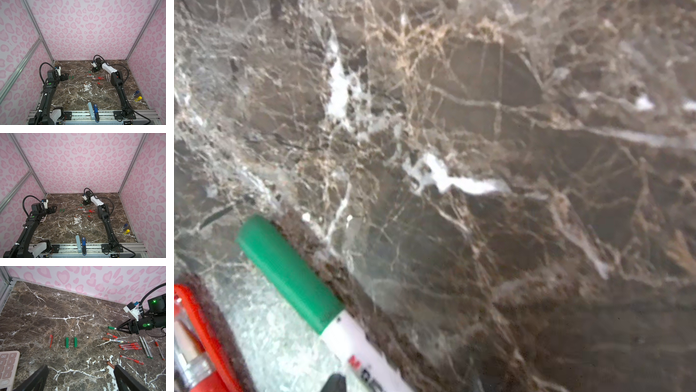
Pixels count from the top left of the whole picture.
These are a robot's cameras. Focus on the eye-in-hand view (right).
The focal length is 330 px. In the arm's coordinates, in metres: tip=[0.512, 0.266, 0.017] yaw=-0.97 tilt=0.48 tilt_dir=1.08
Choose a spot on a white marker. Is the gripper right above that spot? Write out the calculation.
White marker: at (383, 379)
Where the gripper would land: (410, 343)
Offset right in the picture ~ -0.007 m
Offset up in the picture ~ -0.007 m
Picture right, in the arm's axes = (cos(yaw), sin(yaw)) = (cos(-0.97), sin(-0.97)) = (0.565, -0.825)
Picture up, in the arm's axes = (-sin(yaw), cos(yaw)) = (0.825, 0.565)
Move = offset right * picture right + offset up * picture up = -0.007 * (0.565, -0.825) + (-0.007) * (0.825, 0.565) = (-0.010, 0.002) m
Goal = tip + move = (0.512, 0.266) + (-0.010, 0.002) = (0.502, 0.268) m
Length of the move = sqrt((-0.010)**2 + 0.002**2) = 0.010 m
Lined up (within 0.02 m)? 0.010 < 0.02, so yes
